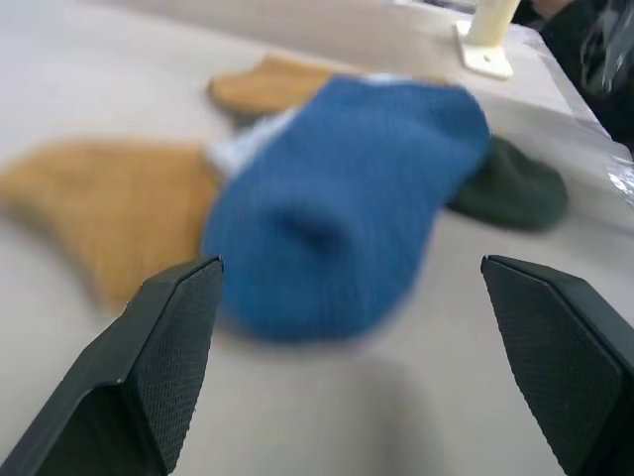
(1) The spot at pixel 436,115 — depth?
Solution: 19.2 centimetres
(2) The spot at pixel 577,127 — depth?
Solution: 31.7 centimetres
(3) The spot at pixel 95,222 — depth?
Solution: 13.5 centimetres
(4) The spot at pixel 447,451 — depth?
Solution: 10.5 centimetres
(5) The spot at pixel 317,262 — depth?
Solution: 12.3 centimetres
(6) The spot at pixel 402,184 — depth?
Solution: 15.0 centimetres
